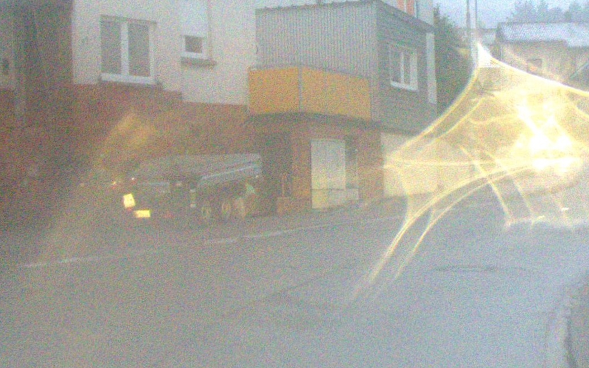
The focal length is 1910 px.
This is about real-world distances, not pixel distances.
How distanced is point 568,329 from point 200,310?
2982 mm

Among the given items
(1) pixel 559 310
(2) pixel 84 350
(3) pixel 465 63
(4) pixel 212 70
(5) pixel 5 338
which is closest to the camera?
(2) pixel 84 350

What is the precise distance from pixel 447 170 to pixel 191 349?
33662mm

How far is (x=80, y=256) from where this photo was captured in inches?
900

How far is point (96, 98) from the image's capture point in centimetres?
3296

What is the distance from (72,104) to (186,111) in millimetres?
2691

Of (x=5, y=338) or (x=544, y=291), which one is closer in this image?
(x=5, y=338)

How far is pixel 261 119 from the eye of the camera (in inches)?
1540

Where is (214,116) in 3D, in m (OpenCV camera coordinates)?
(-1.58, -1.34, 38.08)

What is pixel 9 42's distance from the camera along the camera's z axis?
33427mm

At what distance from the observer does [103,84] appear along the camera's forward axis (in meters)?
33.1

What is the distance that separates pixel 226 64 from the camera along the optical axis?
38.4m

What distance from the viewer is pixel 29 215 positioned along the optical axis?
102 feet

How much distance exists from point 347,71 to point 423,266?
1988 centimetres

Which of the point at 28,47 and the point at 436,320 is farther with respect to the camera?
the point at 28,47

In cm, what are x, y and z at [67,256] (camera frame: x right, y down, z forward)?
(-268, 85, 2266)

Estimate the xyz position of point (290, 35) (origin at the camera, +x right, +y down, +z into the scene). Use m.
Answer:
(-0.08, -3.39, 43.93)

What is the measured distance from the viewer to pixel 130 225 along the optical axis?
29.7m

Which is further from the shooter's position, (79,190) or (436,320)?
(79,190)

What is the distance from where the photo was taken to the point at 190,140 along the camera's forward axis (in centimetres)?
3491

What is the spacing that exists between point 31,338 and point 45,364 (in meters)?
1.75

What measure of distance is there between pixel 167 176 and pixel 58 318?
16414mm

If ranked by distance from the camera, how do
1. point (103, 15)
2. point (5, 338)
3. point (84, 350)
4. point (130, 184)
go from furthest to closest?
point (103, 15) > point (130, 184) > point (5, 338) > point (84, 350)
